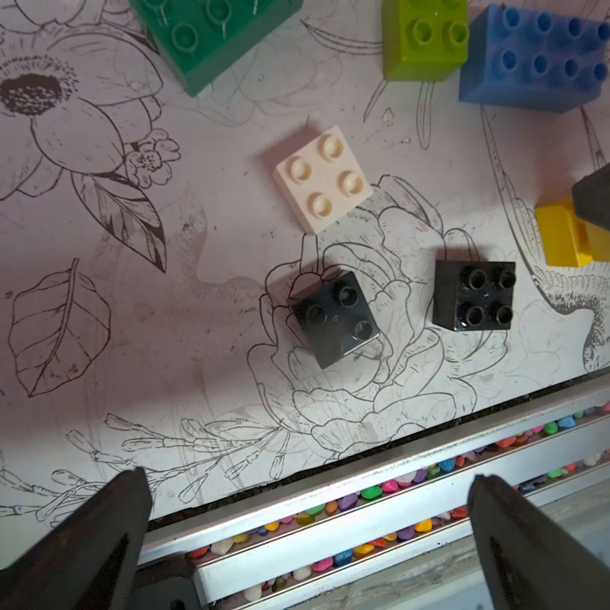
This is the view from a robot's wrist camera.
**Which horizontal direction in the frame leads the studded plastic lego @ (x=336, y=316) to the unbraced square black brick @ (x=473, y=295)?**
right

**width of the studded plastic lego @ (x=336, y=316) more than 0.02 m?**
yes

